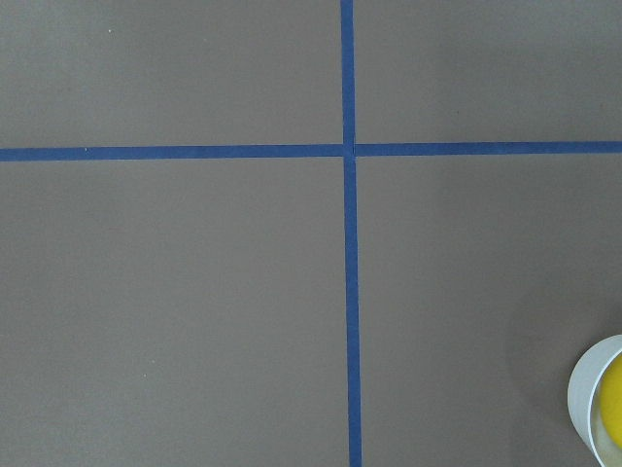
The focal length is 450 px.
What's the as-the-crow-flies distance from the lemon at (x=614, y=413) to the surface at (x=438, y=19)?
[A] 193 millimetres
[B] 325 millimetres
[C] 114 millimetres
[B] 325 millimetres
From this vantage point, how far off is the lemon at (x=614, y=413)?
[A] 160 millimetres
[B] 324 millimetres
[B] 324 millimetres
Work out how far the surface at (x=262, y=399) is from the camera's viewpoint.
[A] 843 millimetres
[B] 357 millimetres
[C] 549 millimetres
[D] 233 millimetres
[B] 357 millimetres
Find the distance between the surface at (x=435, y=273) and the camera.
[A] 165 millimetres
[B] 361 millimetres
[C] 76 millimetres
[B] 361 millimetres
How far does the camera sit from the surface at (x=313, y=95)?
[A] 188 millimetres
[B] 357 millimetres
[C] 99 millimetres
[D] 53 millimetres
[B] 357 millimetres
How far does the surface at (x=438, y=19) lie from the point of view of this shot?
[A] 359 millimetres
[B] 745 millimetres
[A] 359 millimetres
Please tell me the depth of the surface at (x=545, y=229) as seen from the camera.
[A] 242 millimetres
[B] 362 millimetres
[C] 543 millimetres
[B] 362 millimetres
